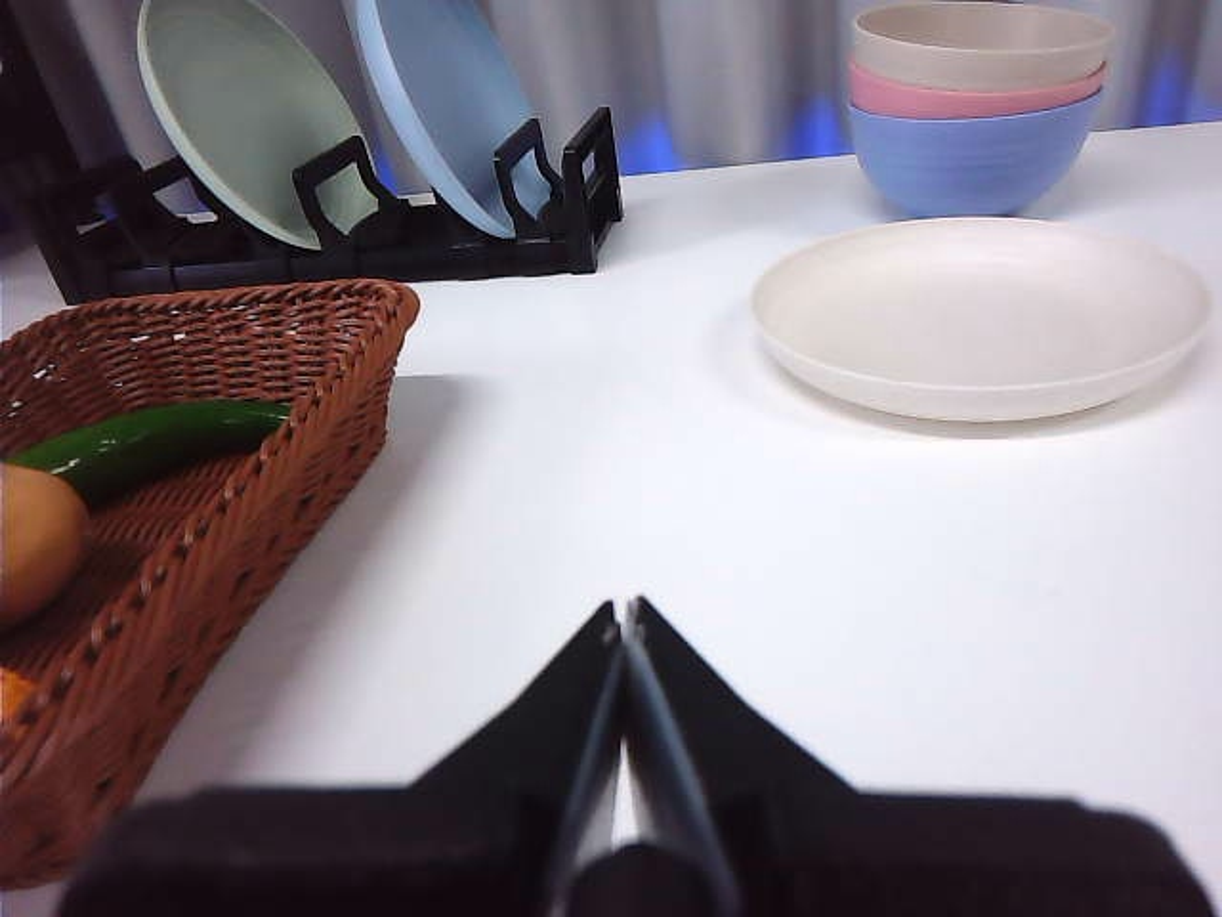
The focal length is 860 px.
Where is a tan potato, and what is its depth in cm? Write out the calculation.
Pixel: (44, 516)
Opposite edges: (43, 472), (43, 606)
Size in the image = 606 − 472 = 134 px
Real size ≈ 4.6 cm
Distance from the camera = focal length × real size ÷ size in the image = 860 × 4.6 ÷ 134 = 29.5 cm
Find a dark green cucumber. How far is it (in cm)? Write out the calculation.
Pixel: (107, 457)
Opposite edges: (139, 411), (161, 474)
Size in the image = √((161 − 139)² + (474 − 411)²) = 67 px
Real size ≈ 2.8 cm
Distance from the camera = focal length × real size ÷ size in the image = 860 × 2.8 ÷ 67 = 35.9 cm
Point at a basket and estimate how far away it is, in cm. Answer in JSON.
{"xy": [188, 553], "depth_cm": 23.8}
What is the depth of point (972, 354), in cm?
41.1
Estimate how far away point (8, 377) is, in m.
0.391
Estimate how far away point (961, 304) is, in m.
0.454
